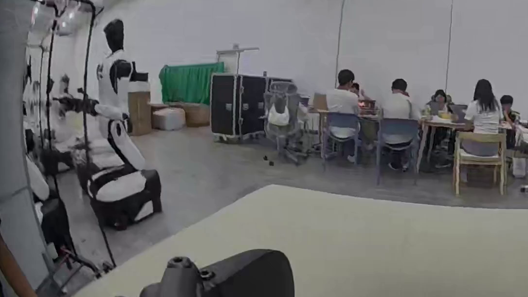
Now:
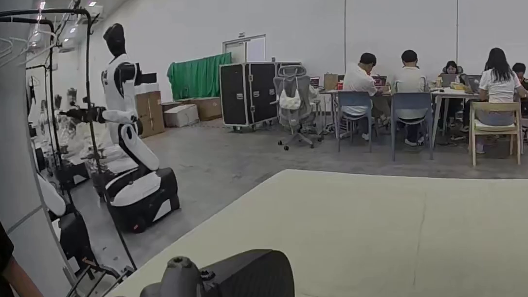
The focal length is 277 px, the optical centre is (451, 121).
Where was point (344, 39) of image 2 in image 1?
[336, 60]
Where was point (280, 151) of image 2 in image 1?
[264, 166]
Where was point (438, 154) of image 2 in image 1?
[422, 180]
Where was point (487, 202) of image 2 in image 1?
[469, 229]
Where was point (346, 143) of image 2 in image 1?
[331, 163]
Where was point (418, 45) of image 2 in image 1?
[409, 71]
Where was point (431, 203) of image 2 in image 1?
[414, 227]
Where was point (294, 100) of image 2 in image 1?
[283, 116]
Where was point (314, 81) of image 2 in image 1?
[304, 99]
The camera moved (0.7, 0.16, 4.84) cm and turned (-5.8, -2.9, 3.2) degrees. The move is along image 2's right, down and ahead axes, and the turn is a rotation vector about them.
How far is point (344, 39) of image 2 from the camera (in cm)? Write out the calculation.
In image 1: (336, 60)
Lens distortion: too large to triangulate
Depth ≈ 598.8 cm
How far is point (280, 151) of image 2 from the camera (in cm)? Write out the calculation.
In image 1: (264, 166)
Lens distortion: too large to triangulate
Depth ≈ 341.7 cm
